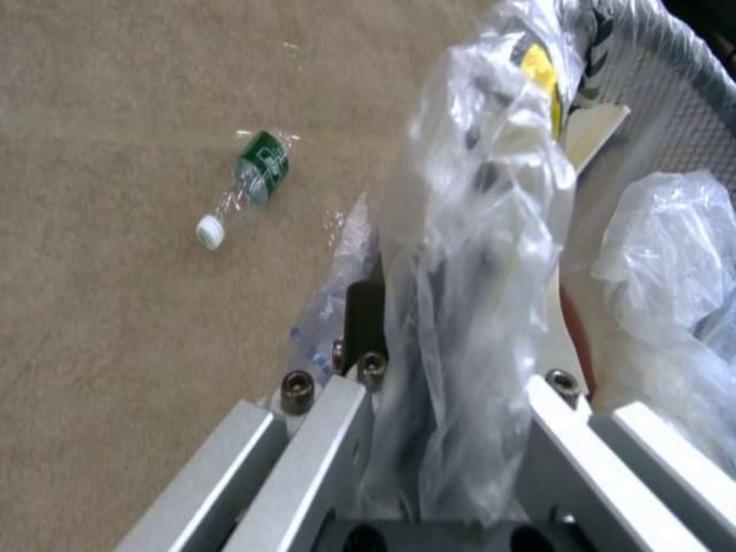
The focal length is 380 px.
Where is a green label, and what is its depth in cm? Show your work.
Location: (264, 152)
Opposite edges: (257, 169), (283, 149)
Size in pixels = √((283 - 257)² + (169 - 149)²) = 33 px
Real size ≈ 4.6 cm
Distance from the camera = focal length × real size / size in pixels = 380 × 4.6 / 33 = 53.0 cm
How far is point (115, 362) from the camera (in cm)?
40.1
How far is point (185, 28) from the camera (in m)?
0.57
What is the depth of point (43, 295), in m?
0.39
